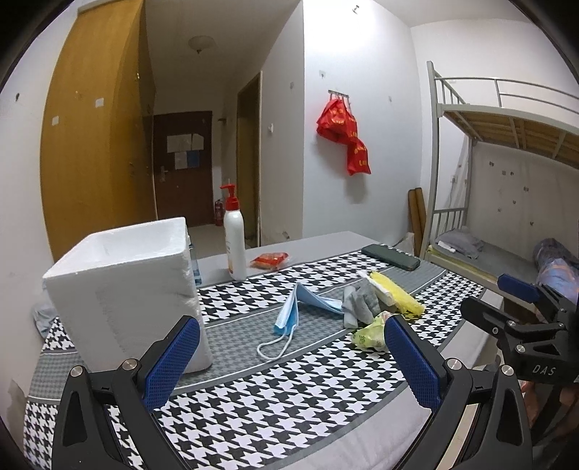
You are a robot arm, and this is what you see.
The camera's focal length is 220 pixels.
distance to the black phone at <392, 256> minus distance to the blue face mask at <294, 311>: 9.3 inches
distance from camera to the pump bottle at <234, 239>: 16.9 inches
Distance (the red packet at <270, 260>, the blue face mask at <294, 311>): 8.4 inches
viewer distance to the open white foam box at <127, 286>: 6.6 inches
the yellow sponge at <396, 295> range from camera: 13.4 inches
point <112, 294> distance from lens: 6.3 inches
estimated 3D distance, the yellow sponge at <396, 295> to the pump bottle at <234, 239>: 12.5 inches
